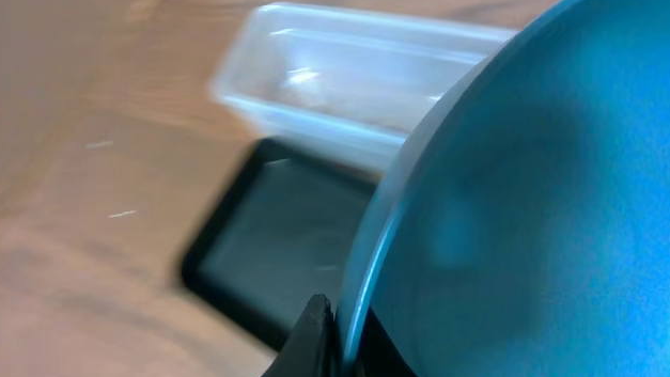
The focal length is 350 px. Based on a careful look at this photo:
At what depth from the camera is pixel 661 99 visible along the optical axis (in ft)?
0.402

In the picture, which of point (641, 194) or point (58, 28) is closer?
point (641, 194)

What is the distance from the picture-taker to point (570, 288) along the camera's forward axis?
0.446 ft

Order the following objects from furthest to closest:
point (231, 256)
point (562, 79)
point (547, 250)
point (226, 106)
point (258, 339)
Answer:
1. point (226, 106)
2. point (231, 256)
3. point (258, 339)
4. point (547, 250)
5. point (562, 79)

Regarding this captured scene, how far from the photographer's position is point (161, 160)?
46.4 cm

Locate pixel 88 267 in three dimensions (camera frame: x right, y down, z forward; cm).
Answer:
(-30.3, 9.7, 42.4)

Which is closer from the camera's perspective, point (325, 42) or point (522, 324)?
point (522, 324)

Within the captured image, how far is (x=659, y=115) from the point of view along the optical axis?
0.409 ft

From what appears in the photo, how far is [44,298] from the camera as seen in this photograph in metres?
0.420

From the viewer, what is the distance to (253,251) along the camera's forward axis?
38.5 centimetres

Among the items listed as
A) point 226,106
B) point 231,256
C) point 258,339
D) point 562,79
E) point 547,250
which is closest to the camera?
point 562,79

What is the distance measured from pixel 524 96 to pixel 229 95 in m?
0.303

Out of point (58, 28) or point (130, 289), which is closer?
point (130, 289)

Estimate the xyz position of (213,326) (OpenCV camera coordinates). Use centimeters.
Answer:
(-12.9, 14.6, 36.6)

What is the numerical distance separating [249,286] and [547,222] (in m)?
0.309

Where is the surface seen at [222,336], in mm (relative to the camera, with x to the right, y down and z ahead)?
(-117, 154, 360)

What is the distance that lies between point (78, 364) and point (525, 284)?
0.461 m

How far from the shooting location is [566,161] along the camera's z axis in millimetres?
127

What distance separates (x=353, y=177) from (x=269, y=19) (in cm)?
20.6

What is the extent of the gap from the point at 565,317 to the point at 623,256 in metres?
0.034

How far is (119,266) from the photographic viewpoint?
0.416m

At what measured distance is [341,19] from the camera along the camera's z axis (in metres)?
0.375

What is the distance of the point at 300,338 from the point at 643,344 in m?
0.153
